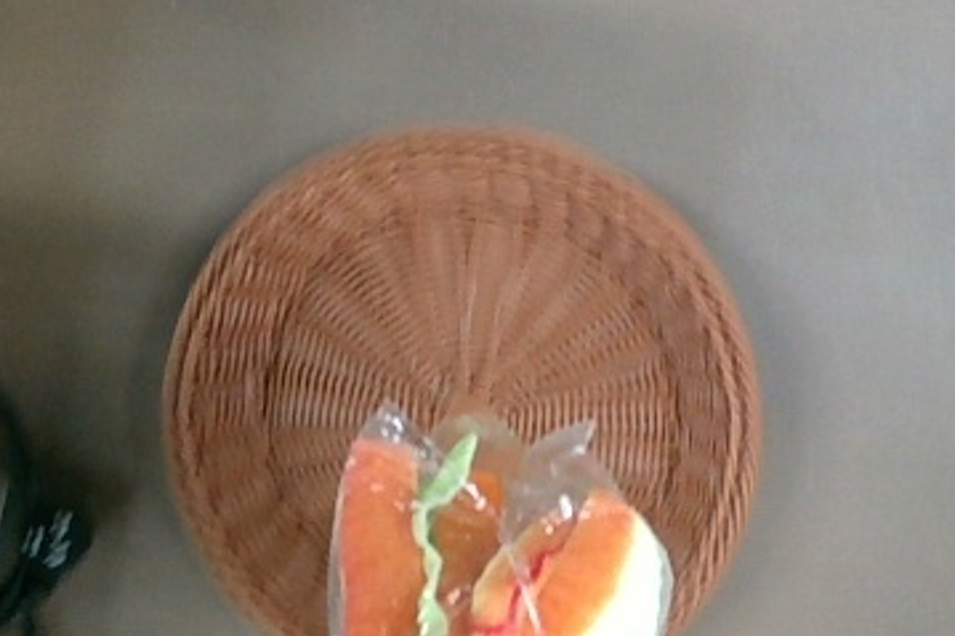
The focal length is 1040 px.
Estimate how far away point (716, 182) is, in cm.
53.2
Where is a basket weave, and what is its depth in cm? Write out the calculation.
Position in the image: (437, 272)
Edges: (167, 421), (752, 363)
Size in the image = sqrt((752 - 167)^2 + (421 - 363)^2) = 588 px
Real size ≈ 28.6 cm
Depth = focal length * real size / size in the image = 1040 * 28.6 / 588 = 50.6 cm
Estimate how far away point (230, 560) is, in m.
0.521
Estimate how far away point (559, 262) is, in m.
0.526
